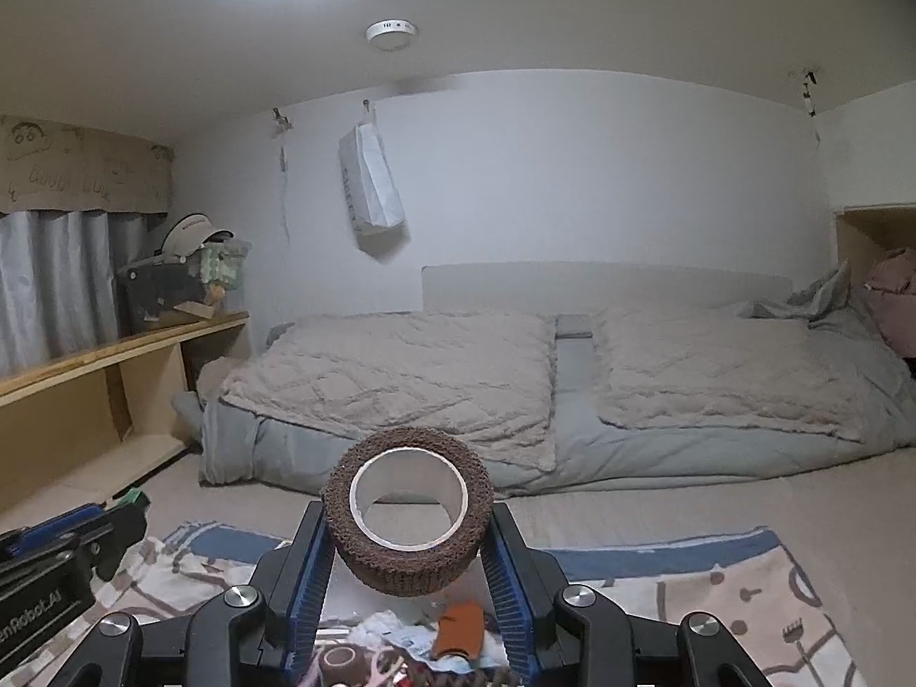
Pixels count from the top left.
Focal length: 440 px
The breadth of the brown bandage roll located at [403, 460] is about 4.3 centimeters.
